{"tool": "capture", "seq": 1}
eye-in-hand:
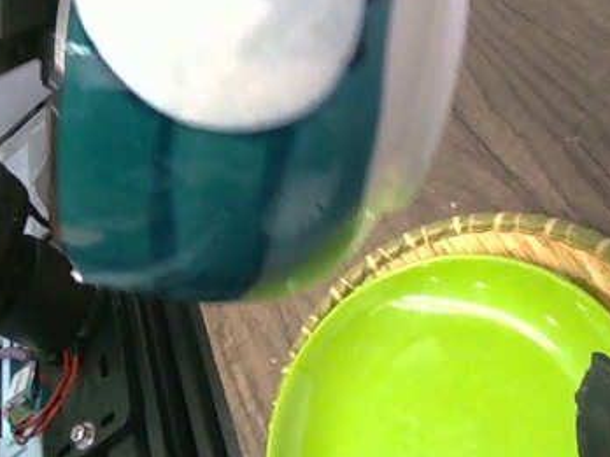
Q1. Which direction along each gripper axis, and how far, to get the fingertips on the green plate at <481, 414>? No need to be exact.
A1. Right 9 cm, then down 13 cm, then forward 12 cm

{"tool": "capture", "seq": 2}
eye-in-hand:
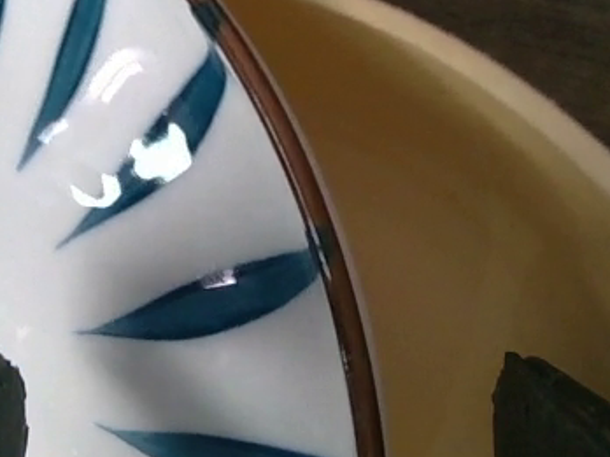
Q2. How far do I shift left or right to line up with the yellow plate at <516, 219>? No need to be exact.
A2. Right 4 cm

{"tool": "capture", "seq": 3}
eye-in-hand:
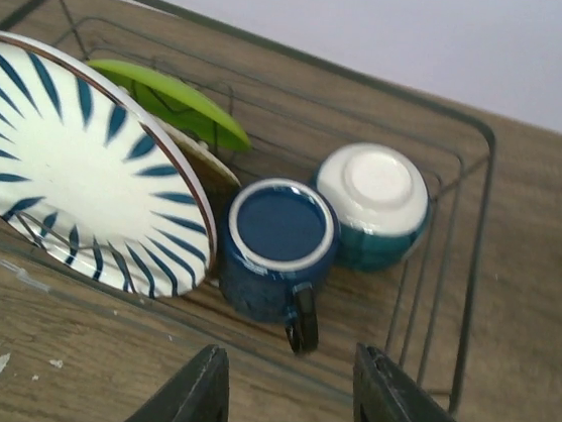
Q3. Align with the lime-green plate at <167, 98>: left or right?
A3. Left

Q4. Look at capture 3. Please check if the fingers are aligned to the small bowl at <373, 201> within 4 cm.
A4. No

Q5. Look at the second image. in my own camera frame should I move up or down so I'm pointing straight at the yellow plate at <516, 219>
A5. Up

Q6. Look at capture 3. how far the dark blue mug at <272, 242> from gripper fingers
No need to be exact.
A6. 16 cm

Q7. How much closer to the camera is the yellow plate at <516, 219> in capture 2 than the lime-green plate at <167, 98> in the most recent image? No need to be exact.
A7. 20 cm

